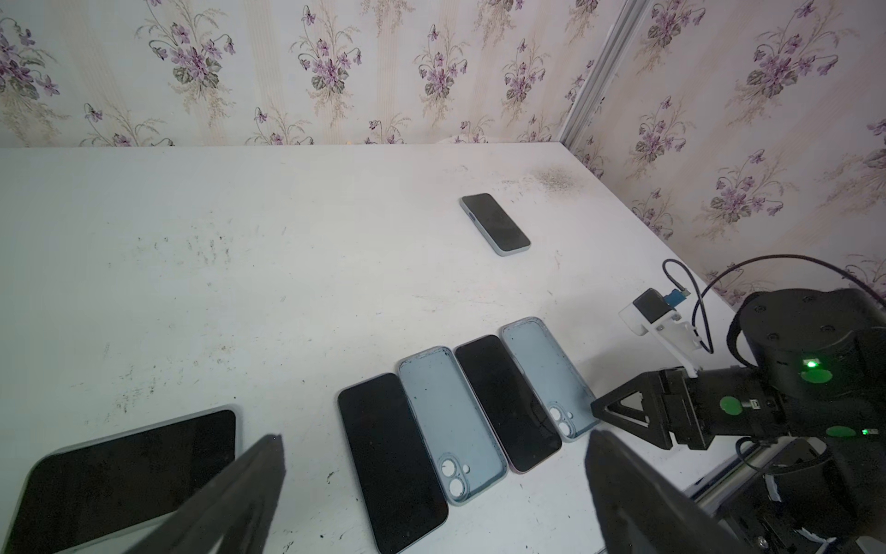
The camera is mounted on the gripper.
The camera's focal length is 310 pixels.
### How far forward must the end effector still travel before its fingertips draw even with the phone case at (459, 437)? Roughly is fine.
7 inches more.

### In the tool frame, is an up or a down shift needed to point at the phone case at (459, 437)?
The gripper should go down.

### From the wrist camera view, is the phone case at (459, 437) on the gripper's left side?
no

